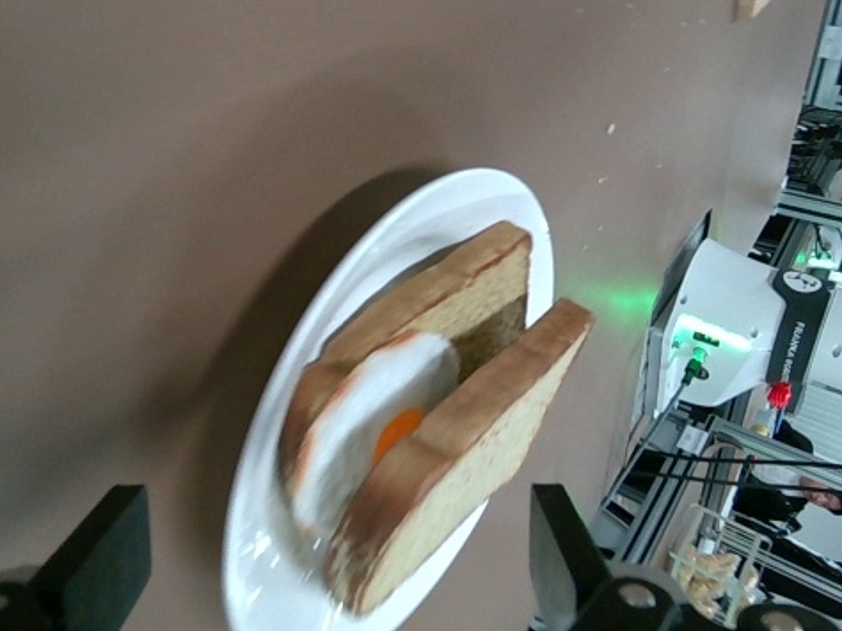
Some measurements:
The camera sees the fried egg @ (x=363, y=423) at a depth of 24 centimeters.
